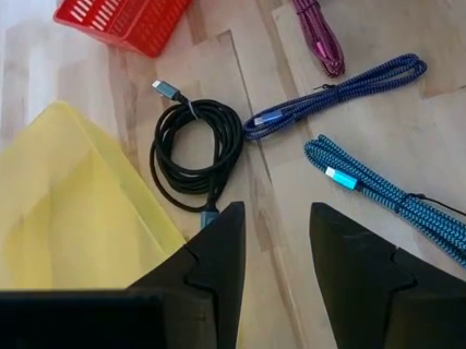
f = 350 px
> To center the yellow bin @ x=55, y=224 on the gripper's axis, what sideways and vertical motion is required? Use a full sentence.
The sideways and vertical offset from the gripper's axis to the yellow bin @ x=55, y=224 is 0.204 m to the left and 0.130 m down.
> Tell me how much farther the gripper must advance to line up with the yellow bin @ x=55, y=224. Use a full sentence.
The fingertips would draw even with the yellow bin @ x=55, y=224 after a forward move of 0.212 m.
